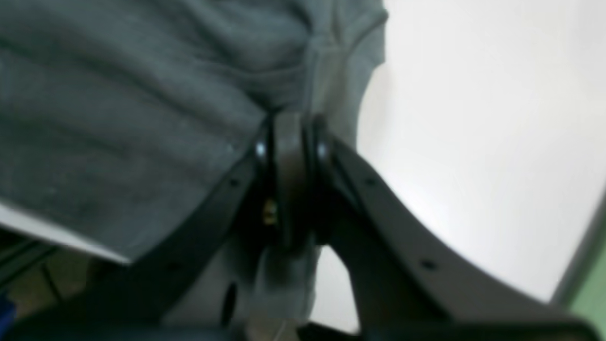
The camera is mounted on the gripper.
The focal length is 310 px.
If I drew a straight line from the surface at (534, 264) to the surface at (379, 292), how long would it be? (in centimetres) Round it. 22 cm
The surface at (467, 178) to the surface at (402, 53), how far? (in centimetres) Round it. 9 cm
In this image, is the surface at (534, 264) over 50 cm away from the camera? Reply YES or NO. NO
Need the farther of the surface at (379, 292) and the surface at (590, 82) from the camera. the surface at (590, 82)
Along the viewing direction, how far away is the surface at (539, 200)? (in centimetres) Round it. 22 cm
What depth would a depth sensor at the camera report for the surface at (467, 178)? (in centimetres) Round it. 21 cm
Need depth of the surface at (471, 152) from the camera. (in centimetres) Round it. 21 cm
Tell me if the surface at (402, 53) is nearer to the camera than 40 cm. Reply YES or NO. YES
